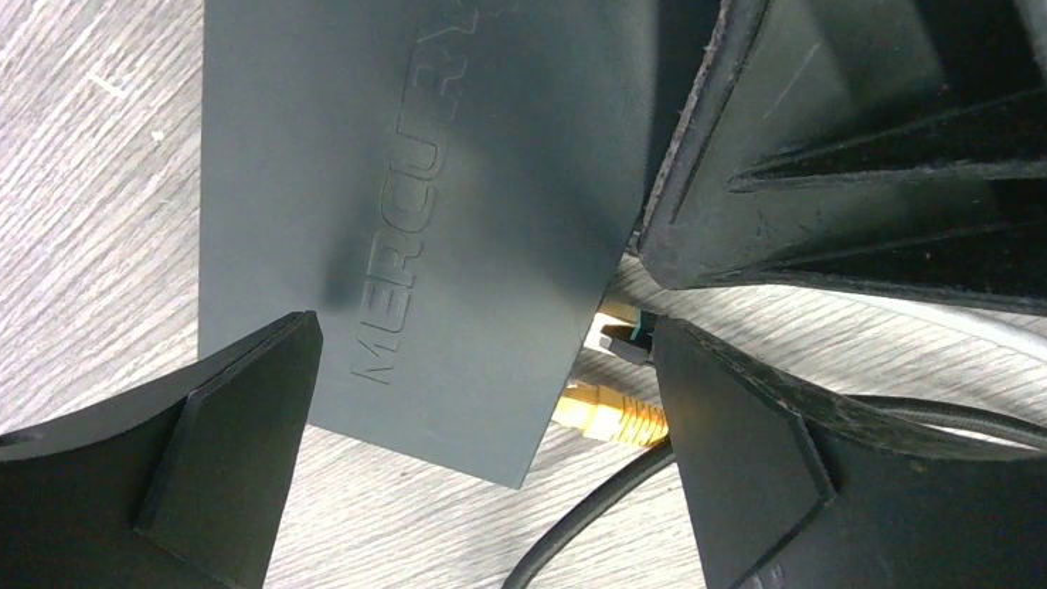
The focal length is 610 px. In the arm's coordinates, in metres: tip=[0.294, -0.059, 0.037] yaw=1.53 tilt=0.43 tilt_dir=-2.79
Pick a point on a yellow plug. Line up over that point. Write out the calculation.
Yellow plug: pixel (614, 418)
Where the gripper would land: (484, 321)
Error right in the image ≈ 0.035 m
Error up in the image ≈ -0.039 m
Image right, in the arm's axes = (cos(yaw), sin(yaw)) = (cos(1.53), sin(1.53)) = (0.041, 0.999)
Image up, in the arm's axes = (-sin(yaw), cos(yaw)) = (-0.999, 0.041)
Move = error right × image right + error up × image up = 0.035 × (0.041, 0.999) + (-0.039) × (-0.999, 0.041) = (0.040, 0.033) m
Goal = tip + move = (0.294, -0.059) + (0.040, 0.033) = (0.334, -0.026) m
Distance to move = √(0.040² + 0.033²) = 0.052 m
Already lined up (within 0.02 m)? 0.052 ≥ 0.02, so no
